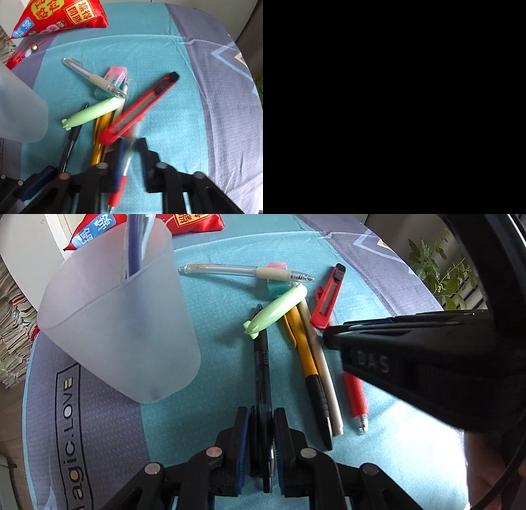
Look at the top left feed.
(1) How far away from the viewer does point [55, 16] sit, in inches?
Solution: It's 5.7 inches away.
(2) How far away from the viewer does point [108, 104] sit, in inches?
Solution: It's 4.8 inches away.
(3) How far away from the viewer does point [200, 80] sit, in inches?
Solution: It's 5.9 inches away.
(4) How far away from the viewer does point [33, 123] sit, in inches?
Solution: It's 4.3 inches away.
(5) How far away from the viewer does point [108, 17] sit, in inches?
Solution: It's 8.4 inches away.
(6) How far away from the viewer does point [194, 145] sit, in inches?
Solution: It's 4.8 inches away.
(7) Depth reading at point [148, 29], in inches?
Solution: It's 7.5 inches away.
